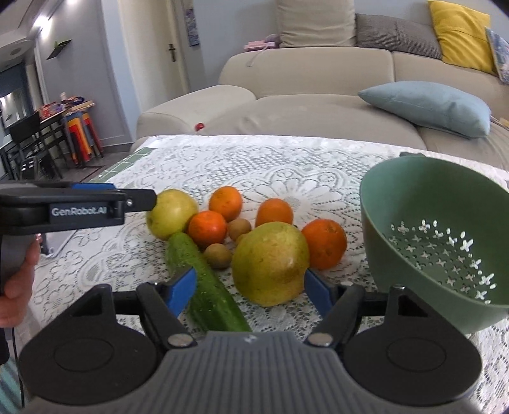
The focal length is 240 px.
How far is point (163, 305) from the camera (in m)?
0.072
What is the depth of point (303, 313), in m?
0.190
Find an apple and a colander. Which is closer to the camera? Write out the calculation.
Apple: pixel (171, 213), depth ≈ 26.3 cm
Colander: pixel (414, 197), depth ≈ 22.7 cm
Comparison: 22.7 < 26.3
Closer to the camera: colander
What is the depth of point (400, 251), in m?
0.220
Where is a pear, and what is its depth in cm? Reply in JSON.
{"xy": [269, 265], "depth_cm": 17.0}
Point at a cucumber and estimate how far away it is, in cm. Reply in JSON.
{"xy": [206, 286], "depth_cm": 18.3}
